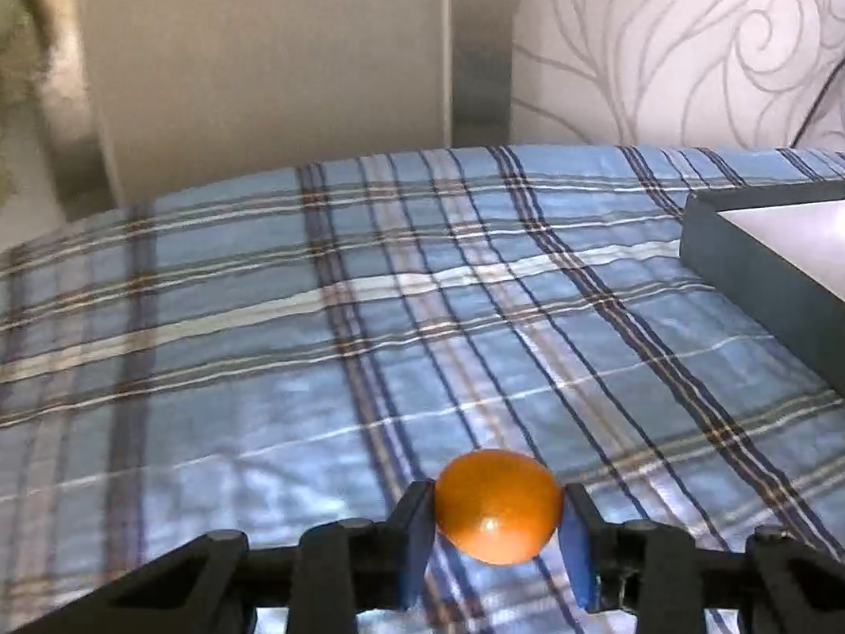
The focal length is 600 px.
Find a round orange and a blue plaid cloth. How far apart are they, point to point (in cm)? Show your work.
Round orange: at (497, 504), depth ≈ 14.1 cm
Blue plaid cloth: at (254, 353), depth ≈ 25.4 cm
Gap across the image ≈ 11.6 cm
Depth gap = 25.4 − 14.1 = 11.3 cm
Total distance = √(gap across the image² + depth gap²) = √(11.6² + 11.3²) = 16.2 cm
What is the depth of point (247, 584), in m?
0.09
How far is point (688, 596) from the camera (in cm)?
8.0
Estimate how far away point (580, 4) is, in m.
0.48
